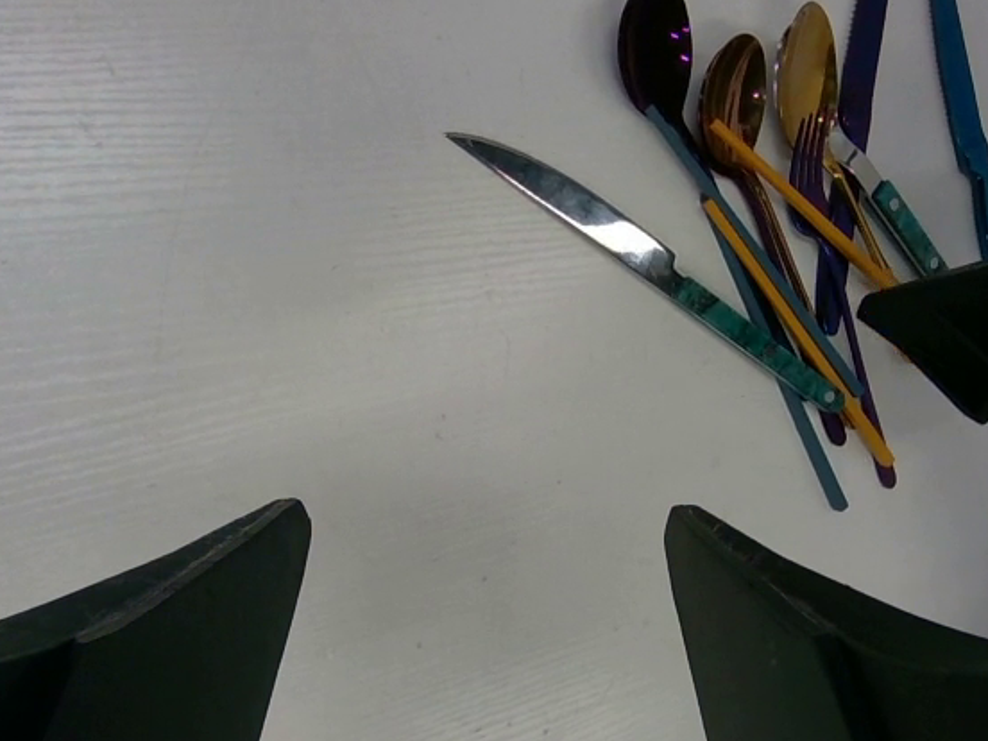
[request] how far left-right is the gold spoon at pixel (809,52) relative to the hand
Answer in cm.
[reply] 13.3 cm to the right
[request] what's the forward distance to the knife at pixel (645,256) from the fingertips along the tool axis
Answer in cm.
[reply] 17.3 cm
[request] What's the sideways correction so the jaws line up with the knife at pixel (645,256) in cm?
[reply] 6.2 cm to the right
[request] Which way is the purple spoon at pixel (655,42), left or right of the gripper jaws?
[reply] right
[request] Forward distance along the approach axis, fingertips to the gold spoon at pixel (809,52) in cm?
[reply] 23.9 cm
[request] How much approach distance remains between the fingertips and the purple spoon at pixel (655,42) in cm?
[reply] 21.0 cm
